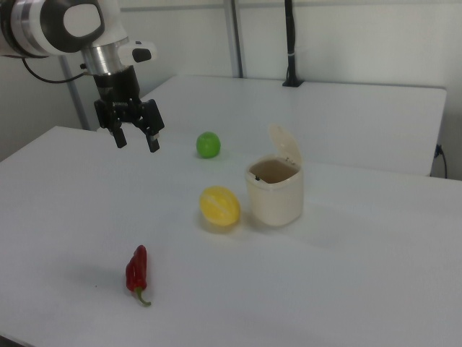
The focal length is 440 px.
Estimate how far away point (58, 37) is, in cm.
65.9
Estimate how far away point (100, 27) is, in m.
0.710
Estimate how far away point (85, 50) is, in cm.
75.7
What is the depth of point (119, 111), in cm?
84.4
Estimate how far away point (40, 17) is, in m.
0.643
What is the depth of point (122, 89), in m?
0.795
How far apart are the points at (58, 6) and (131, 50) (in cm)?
14.9
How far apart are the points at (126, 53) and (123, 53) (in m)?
0.007
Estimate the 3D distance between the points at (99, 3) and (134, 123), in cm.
21.8
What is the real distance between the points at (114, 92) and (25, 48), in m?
0.159
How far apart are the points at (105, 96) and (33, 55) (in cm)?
13.6
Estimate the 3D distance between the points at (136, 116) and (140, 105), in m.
0.025
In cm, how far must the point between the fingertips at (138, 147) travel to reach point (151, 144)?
5.3
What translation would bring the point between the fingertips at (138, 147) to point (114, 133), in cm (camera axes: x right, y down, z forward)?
-4.8, -2.9, -0.1
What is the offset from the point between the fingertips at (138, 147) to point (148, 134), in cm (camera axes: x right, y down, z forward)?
3.1, -2.3, -5.7
